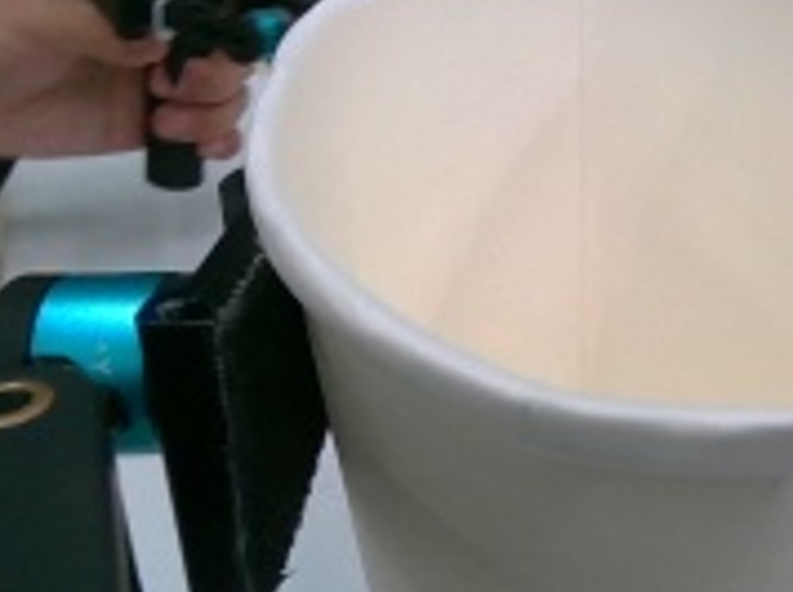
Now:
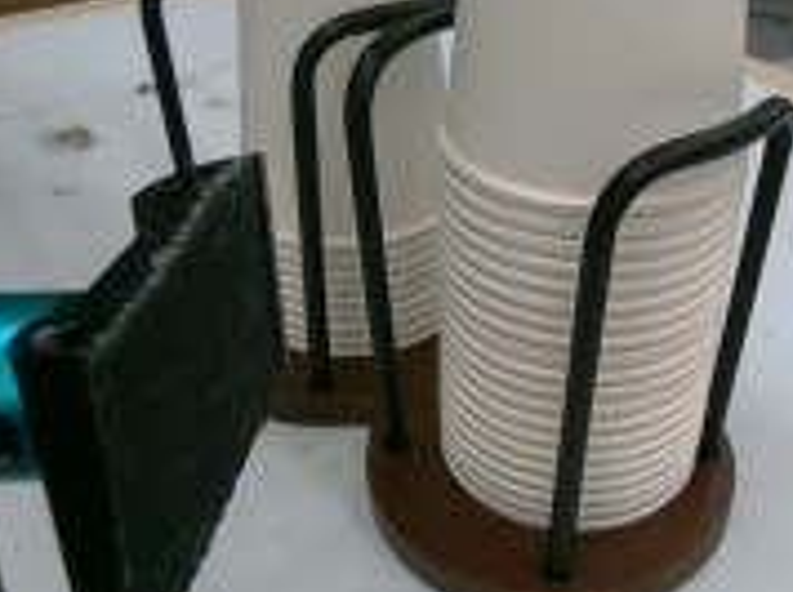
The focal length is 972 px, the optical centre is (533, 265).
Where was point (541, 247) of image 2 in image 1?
out of view
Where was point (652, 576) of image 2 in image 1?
out of view
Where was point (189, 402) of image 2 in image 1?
on the gripper
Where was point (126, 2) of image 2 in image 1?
hidden
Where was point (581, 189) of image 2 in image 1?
out of view
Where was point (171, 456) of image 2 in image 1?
on the gripper
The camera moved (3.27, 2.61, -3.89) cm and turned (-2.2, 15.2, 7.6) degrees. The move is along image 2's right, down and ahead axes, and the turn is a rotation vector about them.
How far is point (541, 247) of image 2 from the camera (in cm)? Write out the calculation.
In image 1: out of view, so can't triangulate
Depth: about 21.3 cm
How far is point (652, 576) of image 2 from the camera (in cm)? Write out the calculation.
In image 1: out of view, so can't triangulate
Depth: about 24.8 cm
